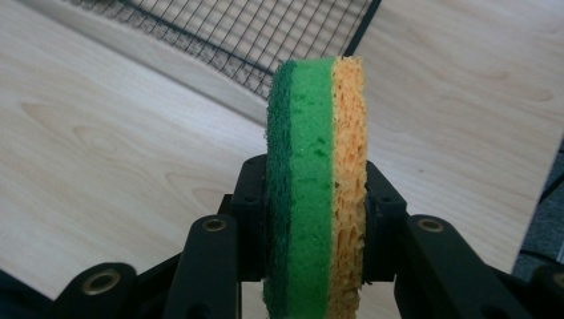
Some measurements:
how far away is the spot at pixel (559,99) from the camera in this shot approx. 0.258 meters
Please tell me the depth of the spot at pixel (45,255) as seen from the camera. approx. 0.248 meters
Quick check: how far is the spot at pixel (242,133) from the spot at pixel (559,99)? approx. 0.285 meters
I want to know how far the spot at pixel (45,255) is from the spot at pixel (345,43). approx. 0.327 meters
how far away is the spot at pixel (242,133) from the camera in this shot approx. 0.260 meters
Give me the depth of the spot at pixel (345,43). approx. 0.270 meters
